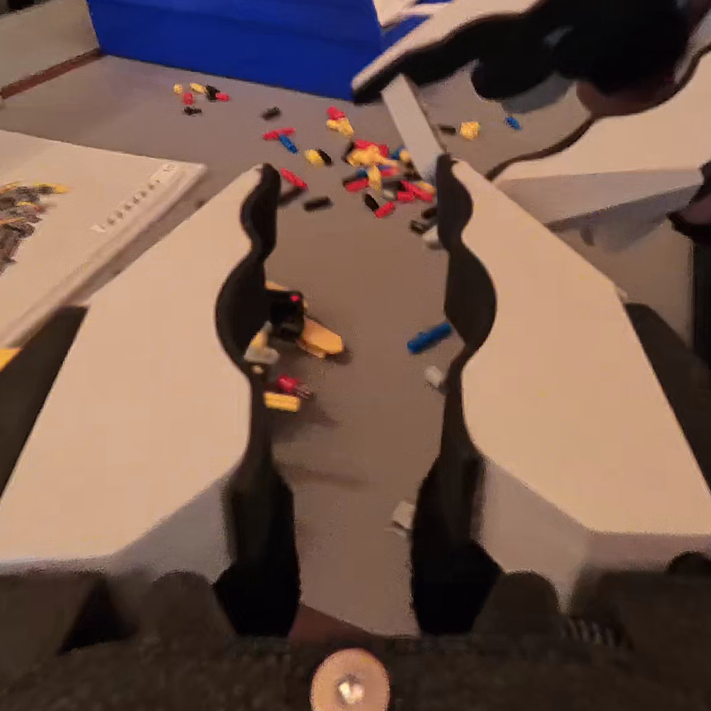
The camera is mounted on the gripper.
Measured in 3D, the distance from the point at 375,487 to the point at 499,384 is 17.4 centimetres.
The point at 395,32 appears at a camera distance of 47.0 centimetres.
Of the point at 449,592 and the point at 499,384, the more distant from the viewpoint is the point at 449,592.
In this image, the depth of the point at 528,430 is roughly 7.8 centimetres.
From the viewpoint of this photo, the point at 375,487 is 25.2 centimetres away.
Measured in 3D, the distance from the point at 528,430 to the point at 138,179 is 37.7 centimetres.
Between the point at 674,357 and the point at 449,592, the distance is 15.1 centimetres.
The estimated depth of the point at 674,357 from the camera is 8.6 centimetres.
